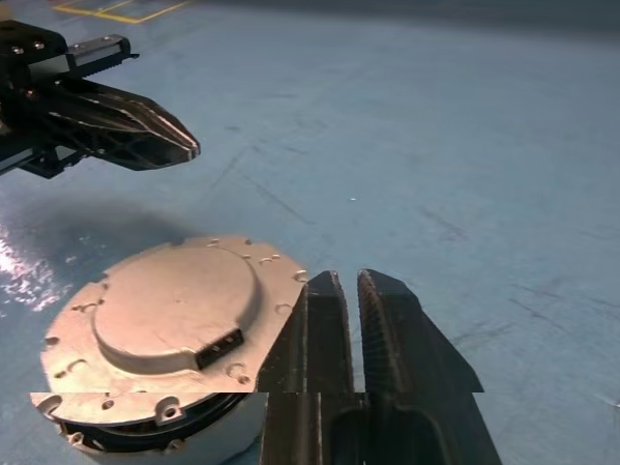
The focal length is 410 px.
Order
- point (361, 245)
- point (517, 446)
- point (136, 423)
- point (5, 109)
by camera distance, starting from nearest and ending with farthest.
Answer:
1. point (136, 423)
2. point (517, 446)
3. point (5, 109)
4. point (361, 245)

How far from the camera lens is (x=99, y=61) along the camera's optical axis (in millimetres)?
200

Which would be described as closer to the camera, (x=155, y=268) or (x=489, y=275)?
(x=155, y=268)

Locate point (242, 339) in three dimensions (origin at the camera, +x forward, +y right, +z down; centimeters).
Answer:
(12.3, -2.0, 3.3)

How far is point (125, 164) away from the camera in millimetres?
181

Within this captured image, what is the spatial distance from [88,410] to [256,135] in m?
0.258

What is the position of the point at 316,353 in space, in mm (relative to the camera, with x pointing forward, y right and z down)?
(68, 1, 20)

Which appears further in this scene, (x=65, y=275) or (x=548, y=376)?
(x=65, y=275)

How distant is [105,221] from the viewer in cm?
27.1

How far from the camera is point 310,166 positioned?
0.953 ft

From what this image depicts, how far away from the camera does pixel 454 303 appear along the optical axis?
7.56 inches

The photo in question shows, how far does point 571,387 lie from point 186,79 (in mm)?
444

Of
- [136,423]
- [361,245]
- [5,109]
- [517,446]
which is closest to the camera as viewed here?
[136,423]

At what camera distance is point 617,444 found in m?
0.139

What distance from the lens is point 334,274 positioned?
9.5cm

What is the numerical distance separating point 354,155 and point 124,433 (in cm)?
22.8

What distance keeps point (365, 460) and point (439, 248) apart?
168 millimetres

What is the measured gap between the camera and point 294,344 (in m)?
0.072

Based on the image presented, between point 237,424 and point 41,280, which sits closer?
point 237,424

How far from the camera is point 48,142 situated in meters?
0.184

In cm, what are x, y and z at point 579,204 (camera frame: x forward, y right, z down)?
(23.2, 15.2, -1.6)

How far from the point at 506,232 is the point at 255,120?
0.225 meters

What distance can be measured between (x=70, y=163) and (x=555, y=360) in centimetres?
23.4
